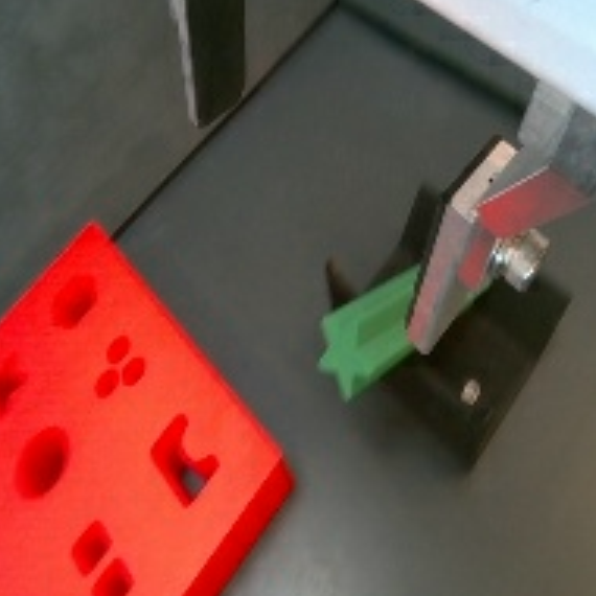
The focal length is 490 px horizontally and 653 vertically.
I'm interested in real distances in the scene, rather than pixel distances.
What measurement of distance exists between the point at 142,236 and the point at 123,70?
0.378 ft

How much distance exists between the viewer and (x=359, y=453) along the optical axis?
0.344 meters

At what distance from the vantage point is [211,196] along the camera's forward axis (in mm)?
458

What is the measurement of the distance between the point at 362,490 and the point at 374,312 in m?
0.118

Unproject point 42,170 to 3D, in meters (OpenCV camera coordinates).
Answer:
(-0.225, -0.084, 0.421)

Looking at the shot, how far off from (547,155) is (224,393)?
260 millimetres

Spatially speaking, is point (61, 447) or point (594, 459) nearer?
point (594, 459)

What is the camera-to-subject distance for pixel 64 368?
35.1 centimetres

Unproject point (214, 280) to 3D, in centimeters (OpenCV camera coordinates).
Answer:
(-7.2, -1.1, 42.0)

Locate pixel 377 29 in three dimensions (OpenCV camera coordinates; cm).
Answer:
(8.2, -20.8, 50.8)

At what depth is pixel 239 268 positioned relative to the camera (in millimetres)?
421

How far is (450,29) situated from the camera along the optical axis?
461mm

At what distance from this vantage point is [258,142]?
1.557 ft

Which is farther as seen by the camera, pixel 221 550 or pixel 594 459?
pixel 594 459

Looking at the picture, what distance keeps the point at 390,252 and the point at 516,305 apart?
0.330ft

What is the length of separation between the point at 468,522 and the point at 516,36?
289 millimetres

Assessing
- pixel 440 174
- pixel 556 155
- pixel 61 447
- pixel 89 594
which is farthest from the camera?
pixel 440 174

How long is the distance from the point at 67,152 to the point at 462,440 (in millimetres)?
369

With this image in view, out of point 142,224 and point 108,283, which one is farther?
point 142,224

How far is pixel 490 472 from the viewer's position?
1.067 feet

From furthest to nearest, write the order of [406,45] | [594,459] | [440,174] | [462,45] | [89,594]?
[406,45]
[462,45]
[440,174]
[594,459]
[89,594]

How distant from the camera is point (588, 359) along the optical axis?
344 millimetres

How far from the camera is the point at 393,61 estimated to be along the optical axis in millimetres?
487
